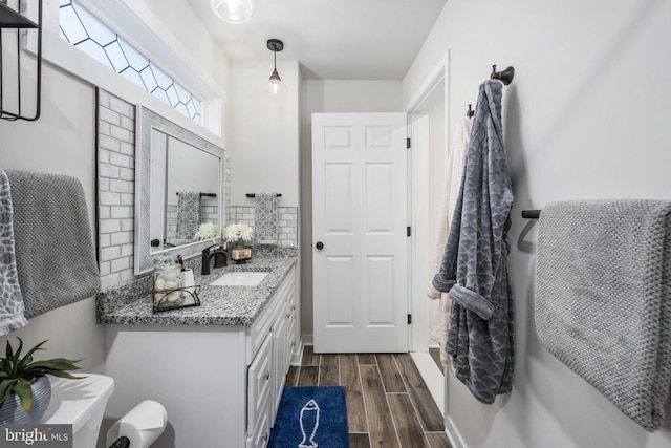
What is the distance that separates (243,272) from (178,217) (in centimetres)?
60

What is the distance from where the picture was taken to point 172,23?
1.72 meters

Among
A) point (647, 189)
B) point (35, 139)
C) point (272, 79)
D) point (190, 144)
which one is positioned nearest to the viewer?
point (647, 189)

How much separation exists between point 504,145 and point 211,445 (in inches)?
66.5

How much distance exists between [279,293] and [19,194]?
4.38ft

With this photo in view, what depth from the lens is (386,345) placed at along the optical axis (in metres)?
2.71

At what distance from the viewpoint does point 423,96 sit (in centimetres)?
230

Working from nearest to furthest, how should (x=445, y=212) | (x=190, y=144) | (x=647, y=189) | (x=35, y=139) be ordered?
(x=647, y=189) → (x=35, y=139) → (x=445, y=212) → (x=190, y=144)

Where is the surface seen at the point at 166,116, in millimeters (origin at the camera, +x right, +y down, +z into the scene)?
(-938, -592, 1653)

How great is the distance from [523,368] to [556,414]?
17 centimetres

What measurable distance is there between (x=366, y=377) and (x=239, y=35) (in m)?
2.76

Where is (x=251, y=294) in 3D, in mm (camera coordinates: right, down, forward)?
(-425, 353, 1502)

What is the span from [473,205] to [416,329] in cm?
192

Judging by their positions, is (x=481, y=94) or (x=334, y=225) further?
(x=334, y=225)

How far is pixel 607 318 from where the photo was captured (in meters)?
0.64

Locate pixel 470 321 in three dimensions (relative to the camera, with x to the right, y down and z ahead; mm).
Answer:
(511, 370, 1133)

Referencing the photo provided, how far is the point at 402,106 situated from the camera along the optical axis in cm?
296

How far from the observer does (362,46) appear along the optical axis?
238 centimetres

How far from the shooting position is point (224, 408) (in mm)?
1218

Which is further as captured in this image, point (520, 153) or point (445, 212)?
point (445, 212)

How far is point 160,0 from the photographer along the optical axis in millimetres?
1604

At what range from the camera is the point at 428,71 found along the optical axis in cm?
218
